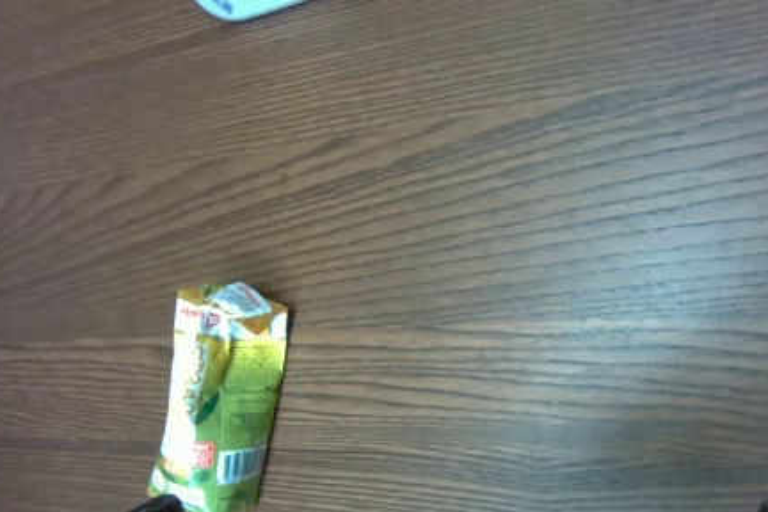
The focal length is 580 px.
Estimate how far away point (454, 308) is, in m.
0.33
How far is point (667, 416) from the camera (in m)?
0.29
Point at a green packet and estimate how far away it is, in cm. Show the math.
Location: (230, 326)
Endpoints: (169, 394), (275, 410)
Apparent size = √((275 − 169)² + (410 − 394)²) = 107 px
Actual size ≈ 6.1 cm
Depth = focal length × actual size / apparent size = 580 × 6.1 / 107 = 33.1 cm
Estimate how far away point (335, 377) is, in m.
0.35
